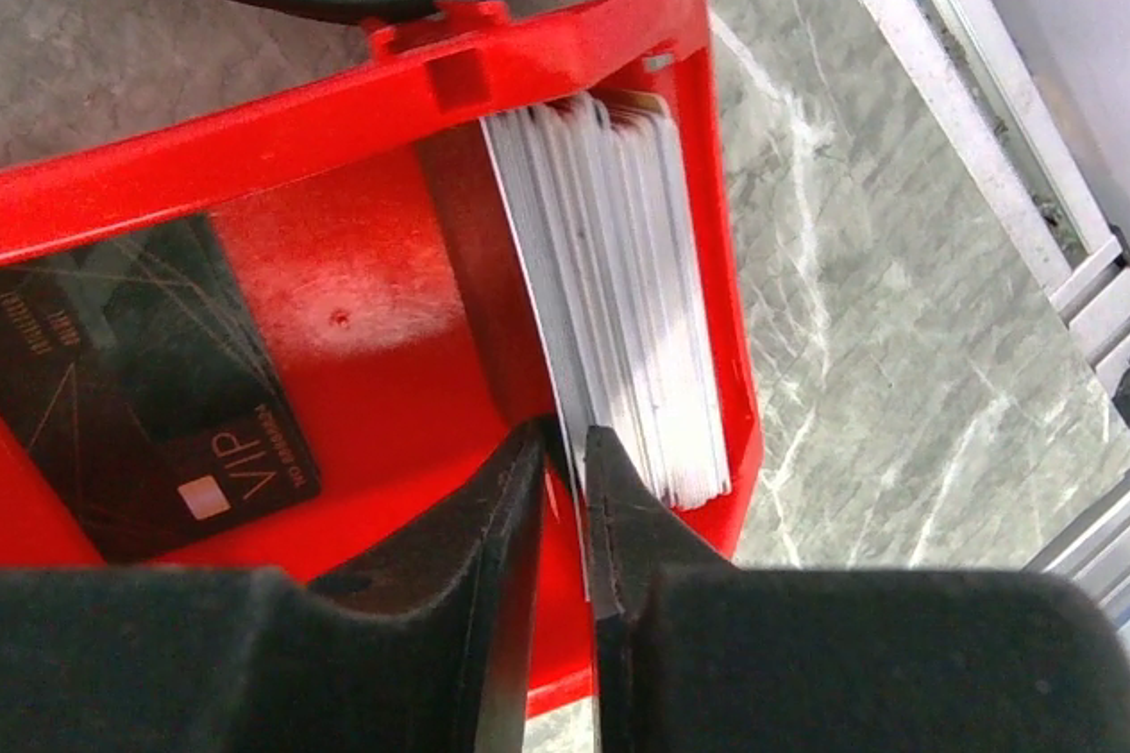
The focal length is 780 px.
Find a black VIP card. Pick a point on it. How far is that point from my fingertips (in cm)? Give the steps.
Where the fingertips would meet: pixel (563, 439), depth ~ 14.9 cm
Black VIP card: pixel (102, 337), depth ~ 16.7 cm
Ahead = object depth - fingertip depth = 16.7 - 14.9 = 1.8 cm
Right of the fingertips ~ -10.0 cm
Down from the fingertips ~ -2.0 cm
Distance = sqrt(ahead**2 + right**2 + down**2) = sqrt(1.8**2 + (-10.0)**2 + (-2.0)**2) = 10.4 cm
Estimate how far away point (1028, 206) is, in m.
0.260
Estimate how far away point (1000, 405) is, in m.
0.269
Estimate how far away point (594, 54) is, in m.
0.111
